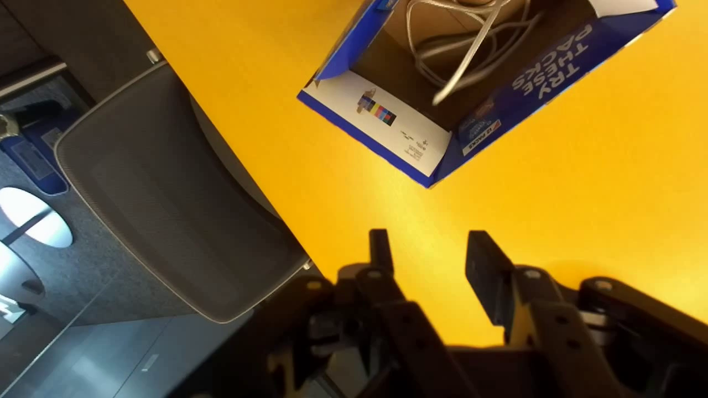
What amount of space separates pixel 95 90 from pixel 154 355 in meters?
1.930

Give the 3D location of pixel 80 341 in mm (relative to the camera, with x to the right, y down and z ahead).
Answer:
(-2308, 1172, 3405)

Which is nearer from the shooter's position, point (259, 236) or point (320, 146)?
point (320, 146)

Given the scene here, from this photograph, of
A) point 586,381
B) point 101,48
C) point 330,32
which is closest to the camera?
point 586,381

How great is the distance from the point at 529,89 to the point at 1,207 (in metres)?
3.747

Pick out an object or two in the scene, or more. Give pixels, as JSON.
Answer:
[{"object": "strings", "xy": [467, 60]}]

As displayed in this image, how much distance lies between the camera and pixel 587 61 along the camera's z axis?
32.5 centimetres

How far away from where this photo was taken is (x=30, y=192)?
273.1 centimetres

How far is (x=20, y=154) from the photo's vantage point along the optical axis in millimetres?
2261

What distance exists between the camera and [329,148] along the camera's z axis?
2.347 ft

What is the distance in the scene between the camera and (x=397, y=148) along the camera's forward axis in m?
0.409

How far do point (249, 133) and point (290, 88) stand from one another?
137mm

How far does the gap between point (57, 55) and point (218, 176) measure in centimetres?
152.7

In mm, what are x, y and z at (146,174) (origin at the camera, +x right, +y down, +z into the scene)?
(-399, -52, 774)

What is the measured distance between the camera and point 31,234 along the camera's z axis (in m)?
3.053

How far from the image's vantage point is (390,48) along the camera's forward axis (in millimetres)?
571

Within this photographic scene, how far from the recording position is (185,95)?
0.767m

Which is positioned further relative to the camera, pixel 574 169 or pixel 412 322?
pixel 574 169
